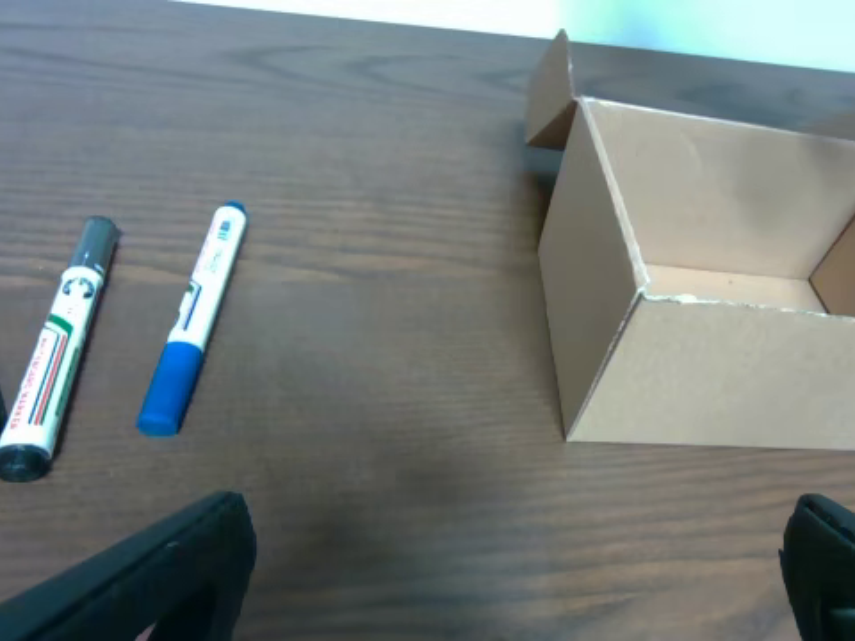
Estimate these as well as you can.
Operator: Determine how far the end effector tips are from the white marker located at (182, 355).
Robot: 20.2 centimetres.
Operator: How far should the hand move laterally to line up with the box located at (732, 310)?
Robot: 7.8 centimetres right.
Operator: how far in front of the tool tip is the box, along the approach
Robot: 11.5 centimetres.
